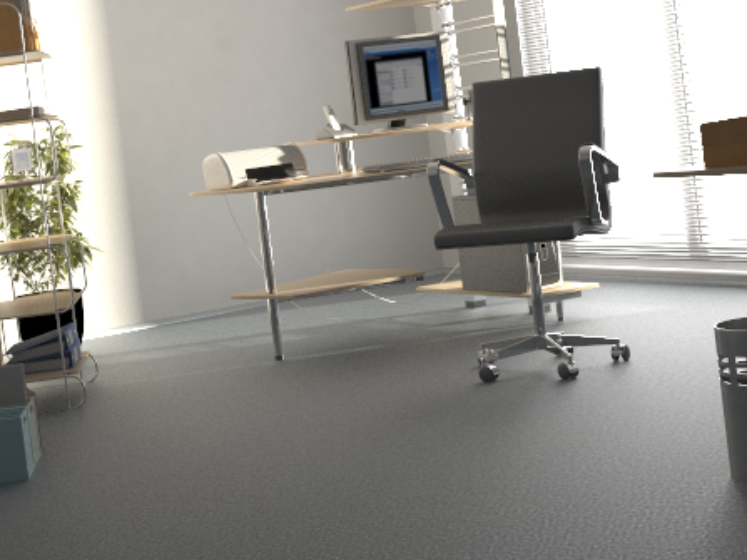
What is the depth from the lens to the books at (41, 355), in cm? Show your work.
Edges: (10, 360), (80, 351)
Physical size parallel to the image plane ~ 28.4 cm
Apparent size = sqrt((80 - 10)**2 + (360 - 351)**2) = 71 px
Focal length ~ 1480 px
Distance = focal length * physical size / apparent size = 1480 * 28.4 / 71 = 592.0 cm
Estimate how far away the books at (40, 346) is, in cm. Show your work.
Edges: (9, 361), (78, 333)
Physical size parallel to the image plane ~ 29.8 cm
Apparent size = sqrt((78 - 9)**2 + (361 - 333)**2) = 74 px
Distance = focal length * physical size / apparent size = 1480 * 29.8 / 74 = 596.0 cm
